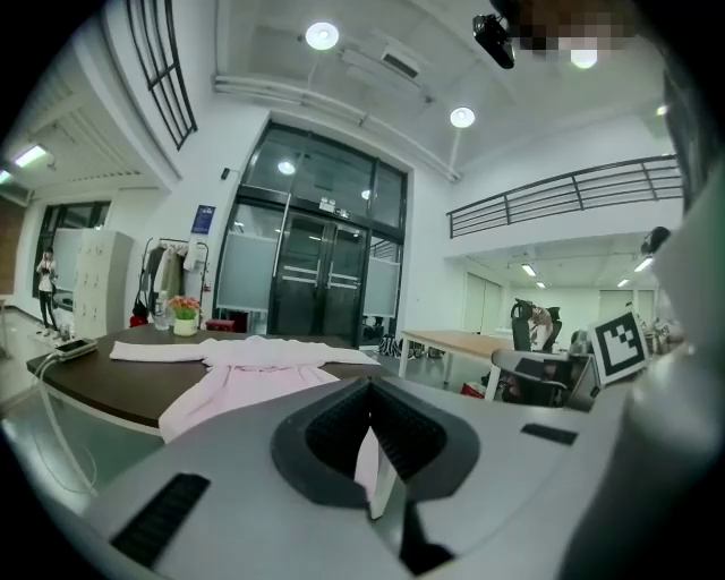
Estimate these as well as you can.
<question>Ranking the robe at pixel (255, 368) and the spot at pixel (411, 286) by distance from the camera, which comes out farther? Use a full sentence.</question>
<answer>Between the robe at pixel (255, 368) and the spot at pixel (411, 286), the greater distance from the camera belongs to the spot at pixel (411, 286).</answer>
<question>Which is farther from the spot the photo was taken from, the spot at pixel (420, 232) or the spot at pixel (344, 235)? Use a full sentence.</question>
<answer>From the camera's viewpoint, the farther of the spot at pixel (420, 232) and the spot at pixel (344, 235) is the spot at pixel (420, 232).</answer>
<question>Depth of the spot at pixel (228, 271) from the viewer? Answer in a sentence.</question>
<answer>The distance from the camera to the spot at pixel (228, 271) comes out to 2.34 m.</answer>
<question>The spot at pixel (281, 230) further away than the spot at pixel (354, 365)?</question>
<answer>yes</answer>
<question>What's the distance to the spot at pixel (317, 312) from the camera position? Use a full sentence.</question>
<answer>From the viewpoint of this photo, the spot at pixel (317, 312) is 2.99 m away.</answer>
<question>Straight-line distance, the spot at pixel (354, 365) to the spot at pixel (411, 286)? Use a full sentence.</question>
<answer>In the real scene, the spot at pixel (354, 365) and the spot at pixel (411, 286) are separated by 3.15 m, point to point.</answer>
